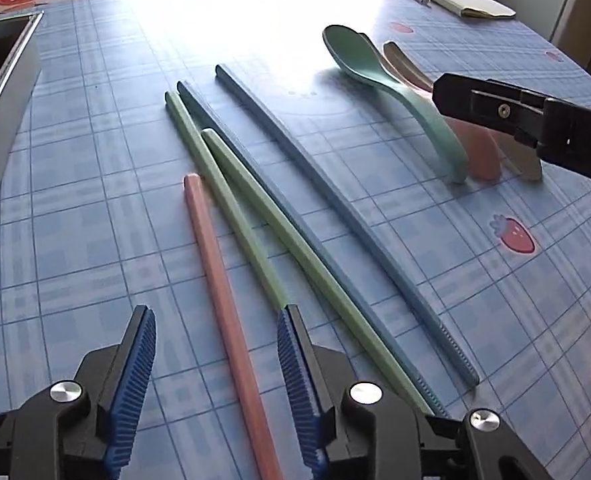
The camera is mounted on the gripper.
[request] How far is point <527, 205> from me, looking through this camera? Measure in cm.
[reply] around 22.2 cm
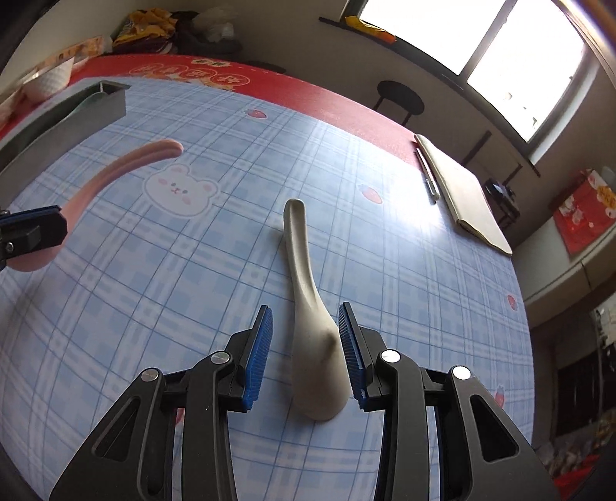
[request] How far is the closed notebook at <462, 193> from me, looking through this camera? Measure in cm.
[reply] around 33.8 cm
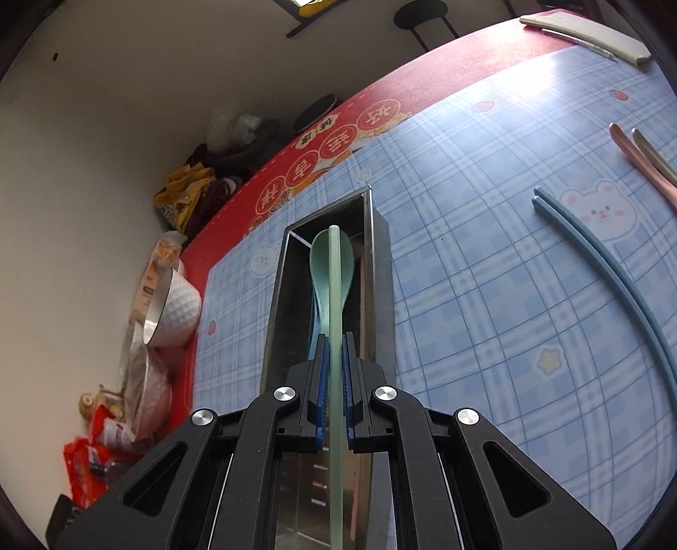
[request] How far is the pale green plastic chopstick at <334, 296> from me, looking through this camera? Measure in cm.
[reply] around 14.0 cm
